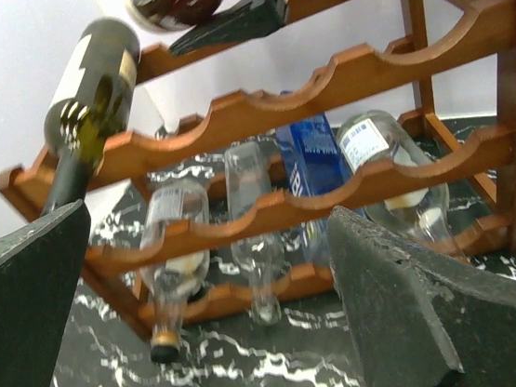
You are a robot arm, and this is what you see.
- If you cropped inward from the right edge of this photo, which would be cut off first, the green bottle at (94, 89) or the blue bottle at (313, 160)?
- the blue bottle
- To crop the blue bottle at (313, 160) out of the photo while keeping the green bottle at (94, 89), which edge should you trim from: bottom or top?
- bottom
- Does dragging the green bottle at (94, 89) rightward take it away from the middle of the image?
- no
